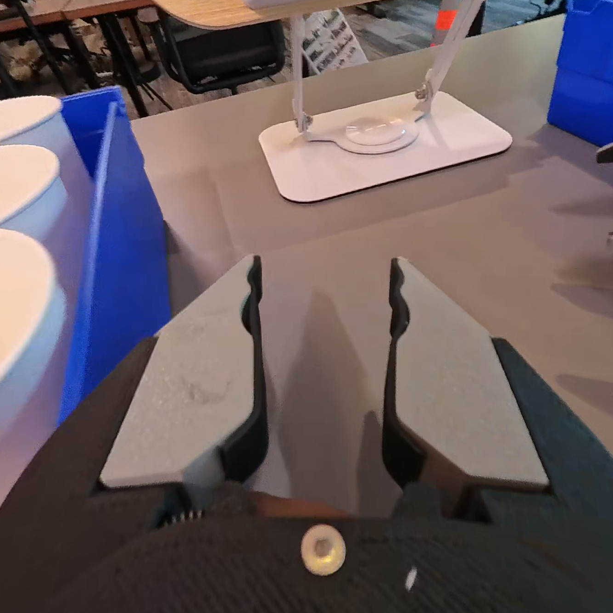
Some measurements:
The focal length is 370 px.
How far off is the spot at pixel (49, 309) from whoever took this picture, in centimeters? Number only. 10.6
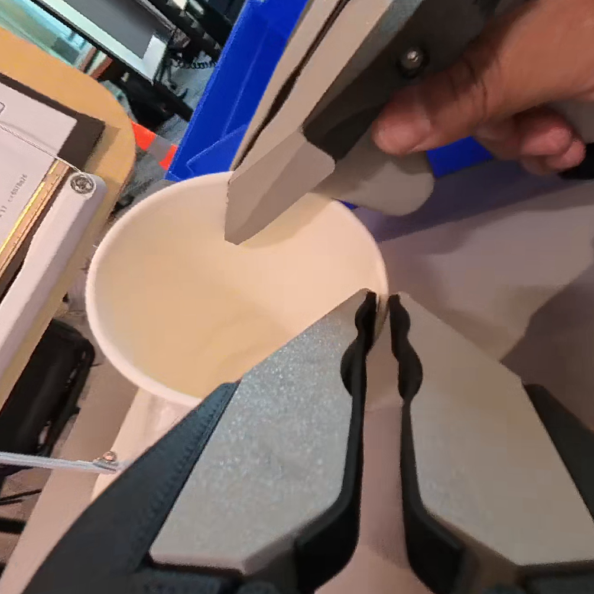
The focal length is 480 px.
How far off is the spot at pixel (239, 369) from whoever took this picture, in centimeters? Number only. 17.5
